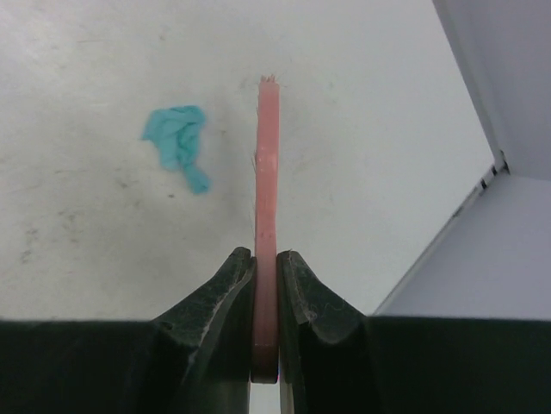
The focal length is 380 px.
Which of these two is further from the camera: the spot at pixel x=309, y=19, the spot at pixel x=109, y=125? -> spot at pixel x=309, y=19
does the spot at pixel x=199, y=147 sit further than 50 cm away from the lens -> nope
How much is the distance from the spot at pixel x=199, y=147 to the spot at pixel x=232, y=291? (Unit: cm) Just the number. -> 26.2
